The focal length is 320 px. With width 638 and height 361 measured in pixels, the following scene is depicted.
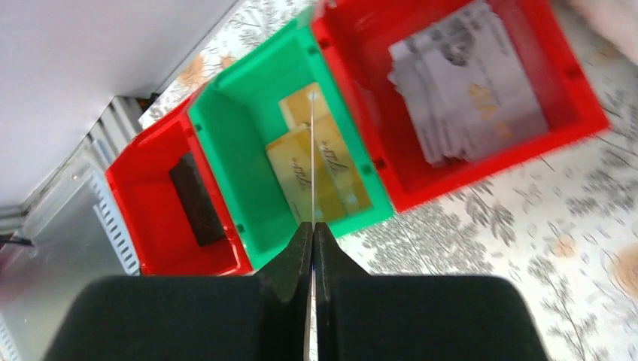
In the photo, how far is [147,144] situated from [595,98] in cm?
36.1

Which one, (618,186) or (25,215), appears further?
(25,215)

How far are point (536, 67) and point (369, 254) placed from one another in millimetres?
192

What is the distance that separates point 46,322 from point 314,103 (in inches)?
22.04

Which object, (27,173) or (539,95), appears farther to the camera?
(27,173)

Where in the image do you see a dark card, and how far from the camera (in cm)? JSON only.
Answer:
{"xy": [195, 199], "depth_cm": 34.7}

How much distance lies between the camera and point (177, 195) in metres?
0.356

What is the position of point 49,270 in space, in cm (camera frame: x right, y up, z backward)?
(-41.7, -13.3, -49.1)

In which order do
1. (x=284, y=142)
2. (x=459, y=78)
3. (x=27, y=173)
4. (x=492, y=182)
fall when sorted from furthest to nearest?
(x=27, y=173) → (x=284, y=142) → (x=492, y=182) → (x=459, y=78)

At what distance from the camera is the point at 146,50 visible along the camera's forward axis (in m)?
0.358

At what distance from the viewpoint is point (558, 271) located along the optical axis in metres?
0.242

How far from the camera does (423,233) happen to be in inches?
10.94

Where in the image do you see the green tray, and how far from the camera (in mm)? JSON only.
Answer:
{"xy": [241, 165], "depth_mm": 276}

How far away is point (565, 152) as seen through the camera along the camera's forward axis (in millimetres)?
234

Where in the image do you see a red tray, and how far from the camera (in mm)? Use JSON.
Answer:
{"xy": [572, 83], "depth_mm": 166}

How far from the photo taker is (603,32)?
179 mm

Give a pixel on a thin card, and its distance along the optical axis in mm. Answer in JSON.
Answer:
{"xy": [311, 165], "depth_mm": 295}

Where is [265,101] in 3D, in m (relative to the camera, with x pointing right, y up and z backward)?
(-0.054, 0.080, -0.317)

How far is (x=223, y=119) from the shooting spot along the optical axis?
28.1 centimetres

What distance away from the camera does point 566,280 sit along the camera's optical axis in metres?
0.241

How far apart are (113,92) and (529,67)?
16.96 inches
